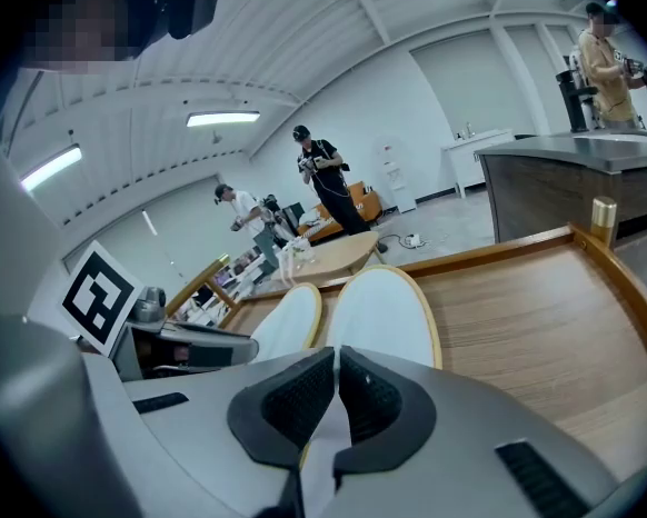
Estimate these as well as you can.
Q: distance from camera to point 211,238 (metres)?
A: 3.16
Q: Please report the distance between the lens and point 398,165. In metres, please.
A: 2.29
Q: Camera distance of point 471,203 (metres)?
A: 1.62
